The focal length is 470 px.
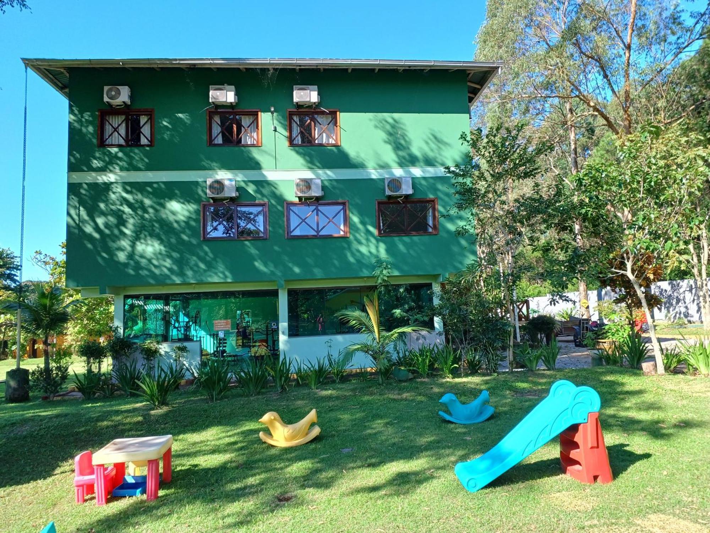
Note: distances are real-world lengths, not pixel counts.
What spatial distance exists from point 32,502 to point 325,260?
31.0ft

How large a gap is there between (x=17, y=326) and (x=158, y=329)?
11.1 feet

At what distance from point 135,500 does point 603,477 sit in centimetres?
482

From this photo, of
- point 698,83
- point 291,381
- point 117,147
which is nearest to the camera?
point 291,381

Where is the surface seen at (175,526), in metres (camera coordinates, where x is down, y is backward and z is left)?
(2.37, -4.27, 1.64)

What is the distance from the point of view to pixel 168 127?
13.5 meters

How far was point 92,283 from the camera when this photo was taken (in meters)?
12.9

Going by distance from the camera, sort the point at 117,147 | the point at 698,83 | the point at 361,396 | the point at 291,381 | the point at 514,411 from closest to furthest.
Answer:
1. the point at 514,411
2. the point at 361,396
3. the point at 291,381
4. the point at 117,147
5. the point at 698,83

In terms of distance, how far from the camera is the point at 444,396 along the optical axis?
7516 millimetres

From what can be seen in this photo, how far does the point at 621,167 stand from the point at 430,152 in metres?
5.84

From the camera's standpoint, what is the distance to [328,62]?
44.5 feet

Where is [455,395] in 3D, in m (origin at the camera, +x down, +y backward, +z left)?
(2.47, -8.98, -1.93)

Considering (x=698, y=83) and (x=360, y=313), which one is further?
(x=698, y=83)

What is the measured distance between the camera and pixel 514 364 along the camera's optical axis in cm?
1131

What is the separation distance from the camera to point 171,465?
597cm

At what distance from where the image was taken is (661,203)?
31.7 feet

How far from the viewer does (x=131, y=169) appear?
43.7 feet

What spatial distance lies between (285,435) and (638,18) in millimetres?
20536

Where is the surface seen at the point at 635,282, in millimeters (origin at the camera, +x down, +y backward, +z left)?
(342, -10141, -6067)

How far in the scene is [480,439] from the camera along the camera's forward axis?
6.41 meters

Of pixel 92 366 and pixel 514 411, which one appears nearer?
pixel 514 411

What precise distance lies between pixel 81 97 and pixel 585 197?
13565 millimetres

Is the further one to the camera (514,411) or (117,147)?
(117,147)
